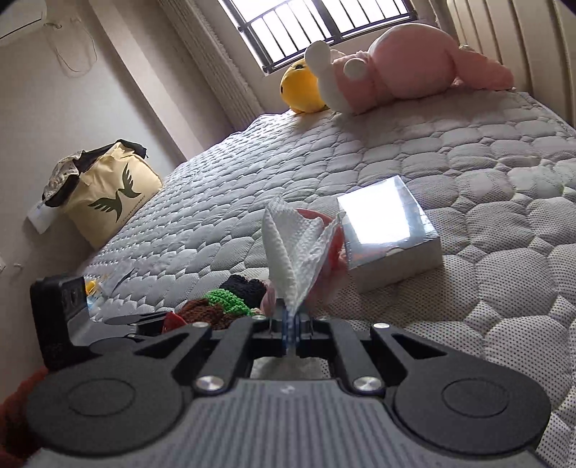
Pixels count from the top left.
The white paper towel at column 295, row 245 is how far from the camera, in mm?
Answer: 151 mm
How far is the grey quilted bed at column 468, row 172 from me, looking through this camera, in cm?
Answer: 26.8 cm
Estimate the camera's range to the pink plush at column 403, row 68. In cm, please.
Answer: 47.8 cm
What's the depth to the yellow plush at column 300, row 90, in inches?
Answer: 32.1 in
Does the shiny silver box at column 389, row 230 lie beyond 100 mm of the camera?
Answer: Yep
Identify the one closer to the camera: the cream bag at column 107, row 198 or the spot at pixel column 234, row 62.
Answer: The cream bag at column 107, row 198
